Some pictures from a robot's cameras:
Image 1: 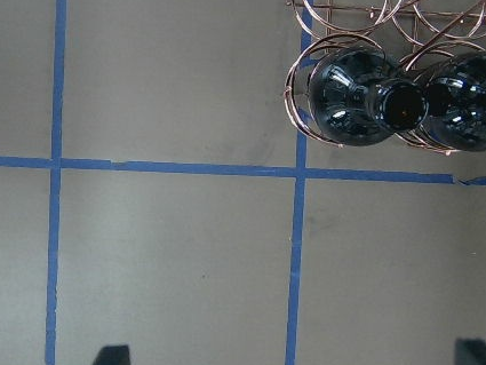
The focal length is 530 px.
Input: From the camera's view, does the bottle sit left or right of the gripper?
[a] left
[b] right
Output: [b] right
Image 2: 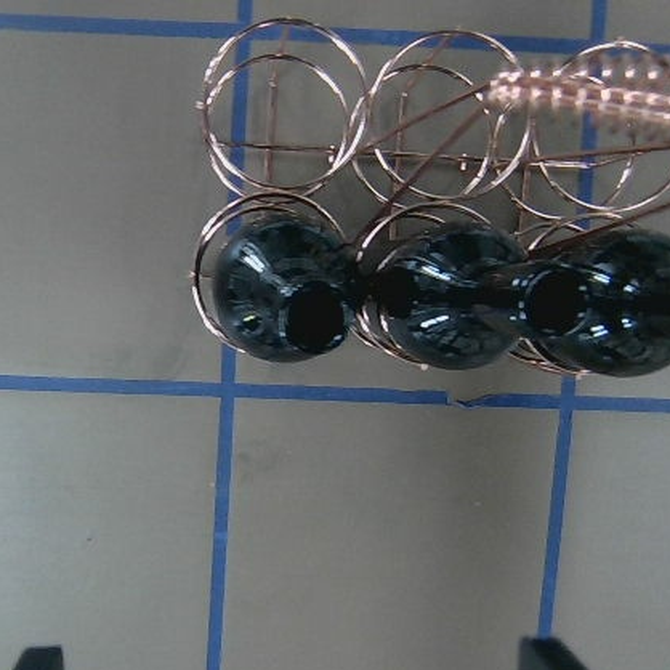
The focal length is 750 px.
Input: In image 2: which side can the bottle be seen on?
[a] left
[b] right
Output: [b] right
